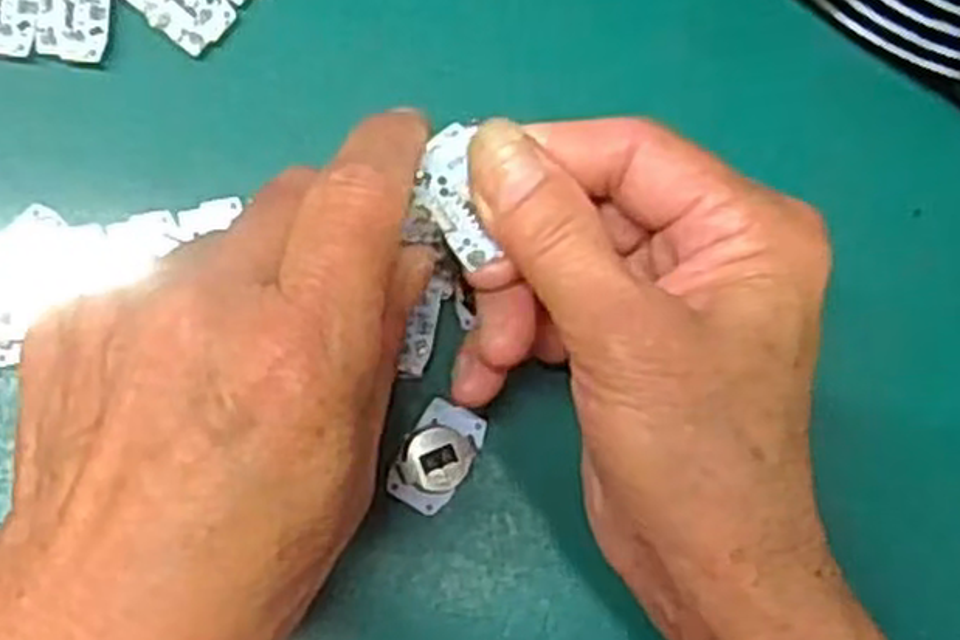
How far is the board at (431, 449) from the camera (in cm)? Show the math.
Edges: (465, 408), (407, 507)
Actual size ~ 3.1 cm
Size in the image = sqrt((465 - 407)**2 + (507 - 408)**2) = 115 px
Focal length ~ 1080 px
Distance = focal length * actual size / size in the image = 1080 * 3.1 / 115 = 29.1 cm
